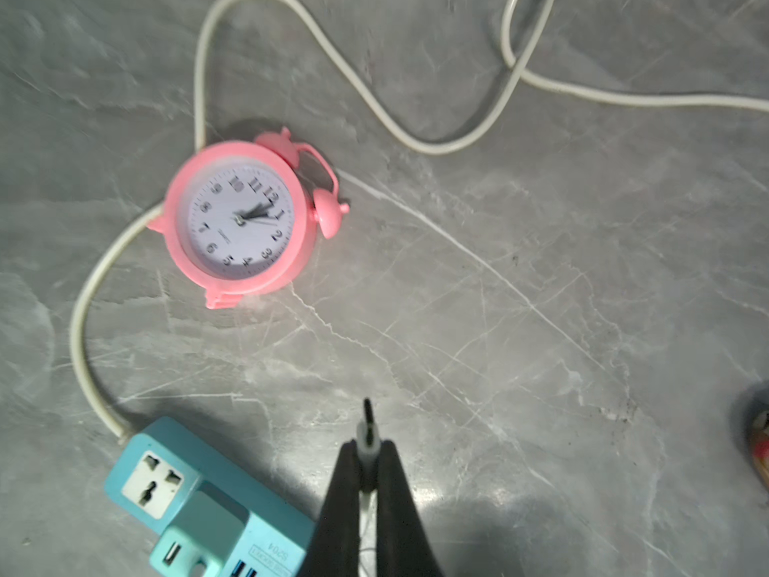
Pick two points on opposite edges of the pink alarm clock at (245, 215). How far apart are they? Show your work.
Physical size ≈ 13.3 cm
Edges: (177, 265), (324, 159)
Size in the image = √((324 − 177)² + (265 − 159)²) = 181 px
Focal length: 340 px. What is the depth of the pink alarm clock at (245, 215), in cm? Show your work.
Distance from the camera = focal length × physical size ÷ size in the image = 340 × 13.3 ÷ 181 = 25.0 cm
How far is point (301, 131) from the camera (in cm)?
27.6
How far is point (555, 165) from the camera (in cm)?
27.6
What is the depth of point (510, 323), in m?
0.269
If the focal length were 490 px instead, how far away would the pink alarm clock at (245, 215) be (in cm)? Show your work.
Distance from the camera = focal length × physical size ÷ size in the image = 490 × 13.3 ÷ 181 = 36.0 cm
